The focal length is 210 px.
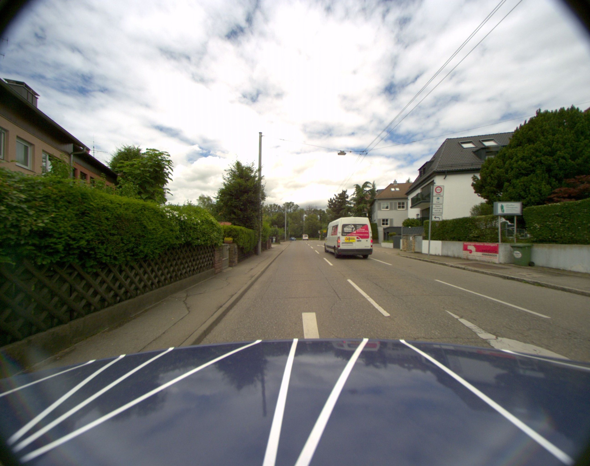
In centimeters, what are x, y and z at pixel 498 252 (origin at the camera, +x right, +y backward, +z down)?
(915, -935, 80)

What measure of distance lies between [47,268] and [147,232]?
55.0 inches

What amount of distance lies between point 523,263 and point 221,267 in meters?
12.1

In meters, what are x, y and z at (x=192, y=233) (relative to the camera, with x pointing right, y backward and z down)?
(-2.67, -5.35, -0.04)

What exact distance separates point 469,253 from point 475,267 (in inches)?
122

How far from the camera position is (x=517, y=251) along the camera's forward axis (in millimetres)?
8760

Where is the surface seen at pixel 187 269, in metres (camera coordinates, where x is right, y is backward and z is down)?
(-2.88, -5.50, 0.91)

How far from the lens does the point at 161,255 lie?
4.18m

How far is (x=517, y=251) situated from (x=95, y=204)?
44.7 feet

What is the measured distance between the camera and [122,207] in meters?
3.49

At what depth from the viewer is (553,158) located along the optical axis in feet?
28.9

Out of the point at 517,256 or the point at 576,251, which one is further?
the point at 517,256

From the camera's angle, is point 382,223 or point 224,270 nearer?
point 224,270

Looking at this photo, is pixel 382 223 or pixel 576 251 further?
pixel 382 223

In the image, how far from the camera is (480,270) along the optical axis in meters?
8.25

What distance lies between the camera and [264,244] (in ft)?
57.2

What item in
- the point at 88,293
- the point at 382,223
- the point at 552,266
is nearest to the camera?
the point at 88,293

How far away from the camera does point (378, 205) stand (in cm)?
3730

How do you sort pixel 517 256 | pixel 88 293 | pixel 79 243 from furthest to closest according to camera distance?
pixel 517 256
pixel 88 293
pixel 79 243

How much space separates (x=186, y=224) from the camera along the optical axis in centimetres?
503

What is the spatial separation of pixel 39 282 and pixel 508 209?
46.9 feet

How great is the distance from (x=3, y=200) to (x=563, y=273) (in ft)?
42.1

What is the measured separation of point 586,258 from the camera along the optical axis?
7014 millimetres
